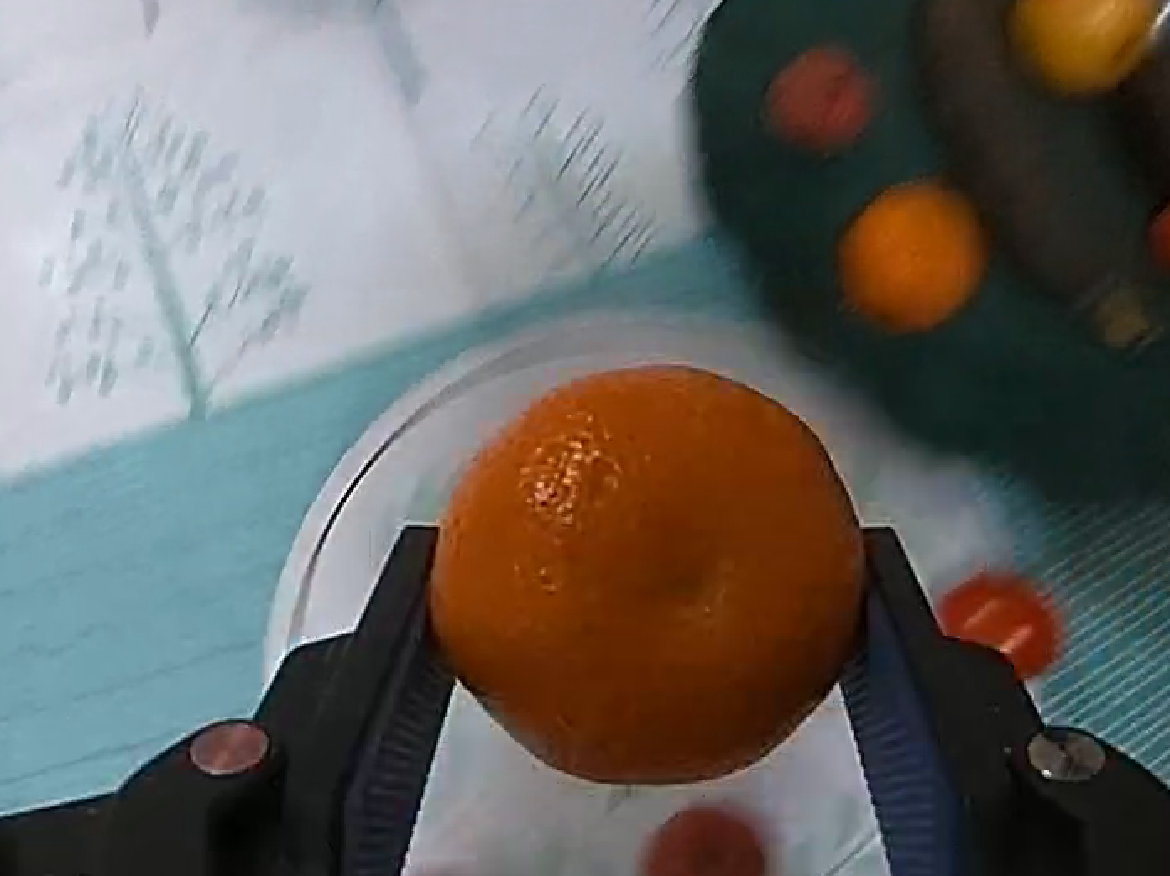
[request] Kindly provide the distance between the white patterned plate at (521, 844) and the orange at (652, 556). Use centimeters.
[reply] Looks like 17.6 cm.
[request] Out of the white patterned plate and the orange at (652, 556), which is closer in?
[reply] Closer: the orange
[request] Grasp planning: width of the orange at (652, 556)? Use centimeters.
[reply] Approximately 4.3 cm.
